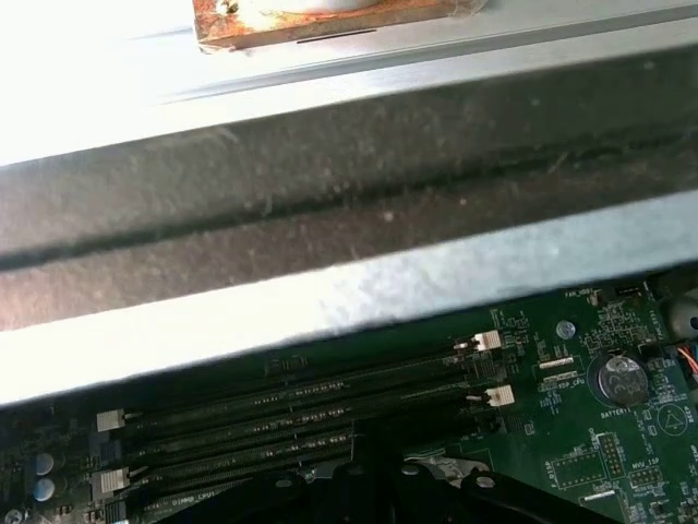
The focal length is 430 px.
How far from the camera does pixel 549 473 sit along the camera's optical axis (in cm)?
17.0

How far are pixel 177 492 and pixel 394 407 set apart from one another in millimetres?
90

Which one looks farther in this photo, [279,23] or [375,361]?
[279,23]

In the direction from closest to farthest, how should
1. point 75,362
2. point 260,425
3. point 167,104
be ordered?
point 75,362 < point 260,425 < point 167,104

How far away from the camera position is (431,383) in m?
0.174

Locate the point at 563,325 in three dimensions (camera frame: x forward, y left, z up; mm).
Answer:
(182, -91, -25)

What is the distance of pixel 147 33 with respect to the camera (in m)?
0.229

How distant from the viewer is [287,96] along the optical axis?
0.225 m

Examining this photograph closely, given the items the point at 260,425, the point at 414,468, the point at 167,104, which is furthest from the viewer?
the point at 167,104

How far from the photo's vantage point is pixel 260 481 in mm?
100

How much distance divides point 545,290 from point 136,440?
0.172 meters

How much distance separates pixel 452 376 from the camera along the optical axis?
0.174m

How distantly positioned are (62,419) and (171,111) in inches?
5.98

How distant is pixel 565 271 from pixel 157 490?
0.588 ft

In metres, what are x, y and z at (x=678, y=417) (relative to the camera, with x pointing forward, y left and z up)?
(0.176, -0.136, -0.062)

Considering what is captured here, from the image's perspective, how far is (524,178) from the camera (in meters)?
0.036

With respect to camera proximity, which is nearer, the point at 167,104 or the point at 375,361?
the point at 375,361

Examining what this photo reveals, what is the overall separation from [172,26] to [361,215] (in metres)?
0.251

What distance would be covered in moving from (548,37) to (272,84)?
6.00 inches

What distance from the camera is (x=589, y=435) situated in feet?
0.569

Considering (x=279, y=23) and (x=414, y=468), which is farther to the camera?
(x=279, y=23)

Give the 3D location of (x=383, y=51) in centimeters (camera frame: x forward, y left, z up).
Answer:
(23.2, -1.8, 11.6)

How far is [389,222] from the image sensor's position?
3.5 cm
